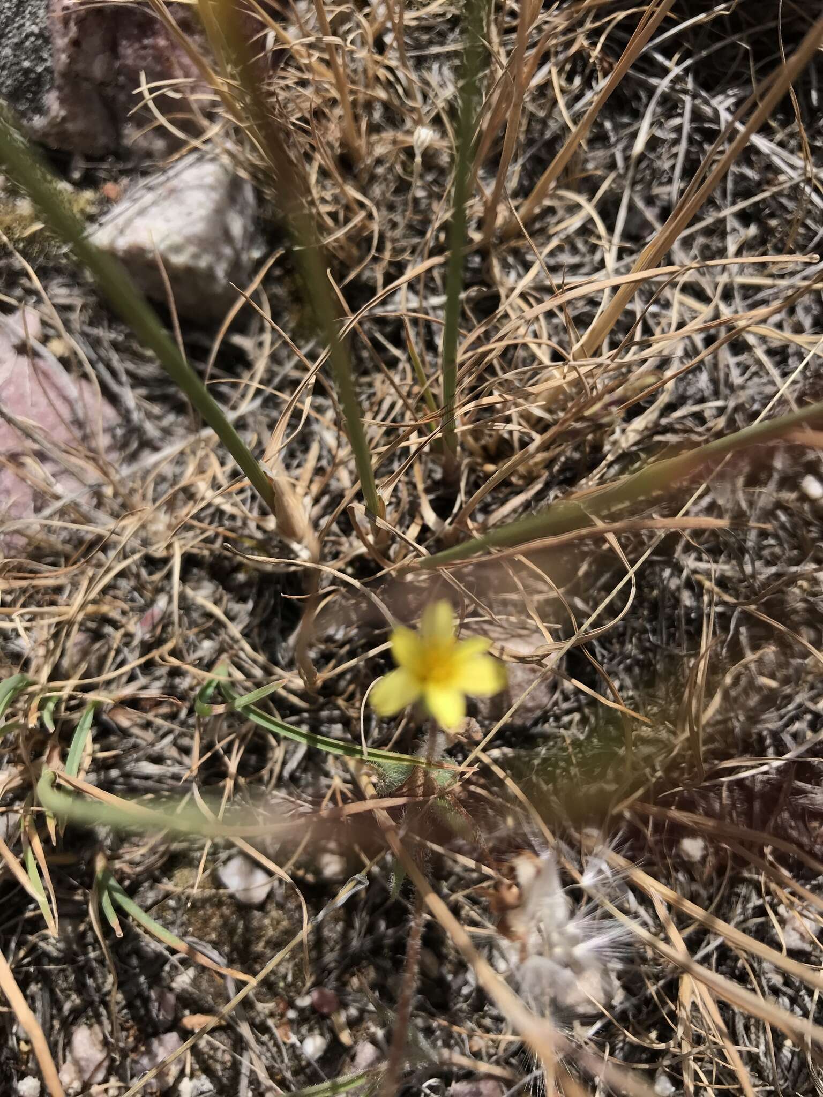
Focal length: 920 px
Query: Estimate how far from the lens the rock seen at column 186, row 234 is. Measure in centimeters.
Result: Maybe 19.9 cm.
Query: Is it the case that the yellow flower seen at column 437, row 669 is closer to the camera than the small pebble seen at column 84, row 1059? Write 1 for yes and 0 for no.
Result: 1
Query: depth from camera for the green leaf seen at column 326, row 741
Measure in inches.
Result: 6.7 in.
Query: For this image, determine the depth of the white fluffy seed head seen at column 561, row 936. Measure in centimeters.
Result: Close to 16.9 cm.
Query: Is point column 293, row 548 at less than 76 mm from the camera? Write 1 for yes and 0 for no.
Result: 0
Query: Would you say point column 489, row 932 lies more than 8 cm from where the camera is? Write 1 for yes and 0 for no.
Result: 1
